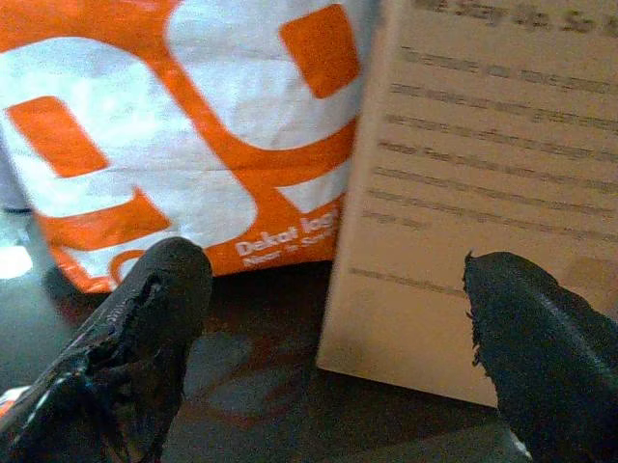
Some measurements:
Is the surface at (159, 94) out past 60cm from the camera?
no
Is the surface at (536, 210) out past 10cm from the camera?
yes
Is the surface at (353, 231) out past 50cm from the camera?
no
Is the surface at (247, 258) out past 90cm from the camera?
no
